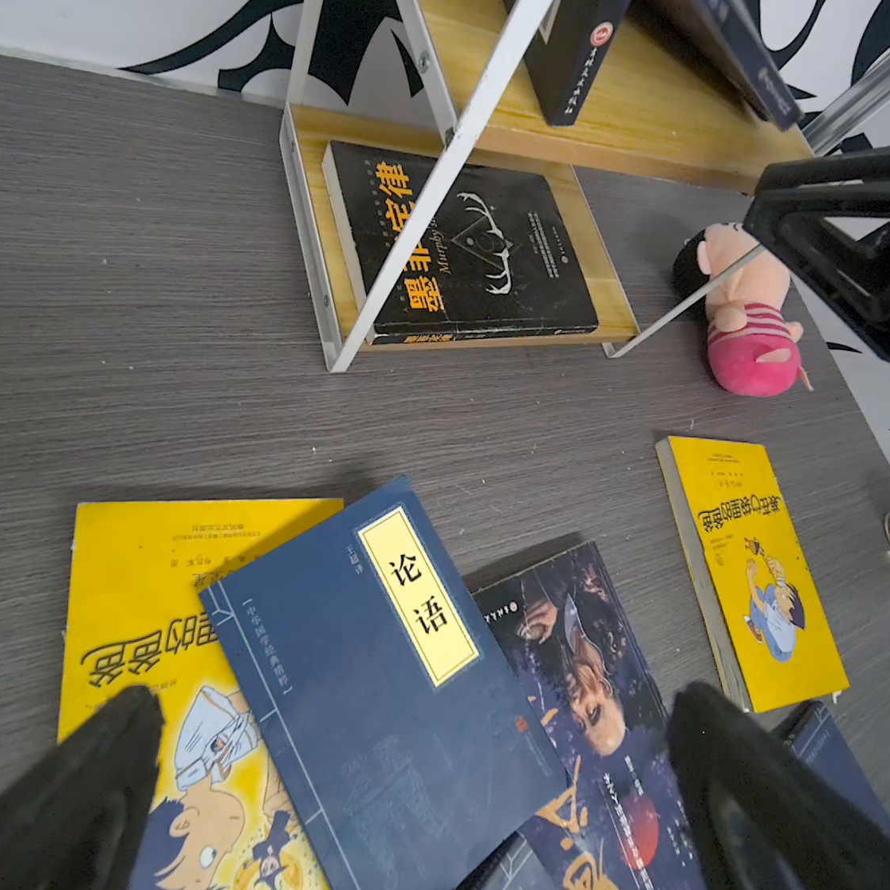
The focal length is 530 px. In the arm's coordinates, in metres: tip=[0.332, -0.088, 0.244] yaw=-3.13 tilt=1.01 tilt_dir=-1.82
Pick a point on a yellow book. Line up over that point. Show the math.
Yellow book: pixel (226, 857)
Spot straight below the gripper: (244, 722)
Gap right in the image ≈ -0.002 m
Gap up in the image ≈ -0.051 m
Image right, in the arm's axes = (cos(yaw), sin(yaw)) = (cos(-3.13), sin(-3.13)) = (-1.000, -0.012)
Image up, in the arm's axes = (-sin(yaw), cos(yaw)) = (0.012, -1.000)
Move = gap right · image right + gap up · image up = -0.002 · (-1.000, -0.012) + (-0.051) · (0.012, -1.000) = (0.001, 0.051) m
New position = tip + move = (0.332, -0.088) + (0.001, 0.051) = (0.333, -0.037) m
Length of the move = √(0.001² + 0.051²) = 0.051 m
Lined up already (within 0.02 m)? 0.051 ≥ 0.02, so no
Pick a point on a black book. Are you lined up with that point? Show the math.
Black book: pixel (491, 279)
Spot straight below the gripper: (244, 722)
Gap right in the image ≈ 0.142 m
Gap up in the image ≈ 0.279 m
Image right, in the arm's axes = (cos(yaw), sin(yaw)) = (cos(-3.13), sin(-3.13)) = (-1.000, -0.012)
Image up, in the arm's axes = (-sin(yaw), cos(yaw)) = (0.012, -1.000)
Move = gap right · image right + gap up · image up = 0.142 · (-1.000, -0.012) + 0.279 · (0.012, -1.000) = (-0.139, -0.281) m
New position = tip + move = (0.332, -0.088) + (-0.139, -0.281) = (0.193, -0.369) m
Length of the move = √((-0.139)² + (-0.281)²) = 0.313 m
Lined up (within 0.02 m)? 0.313 ≥ 0.02, so no
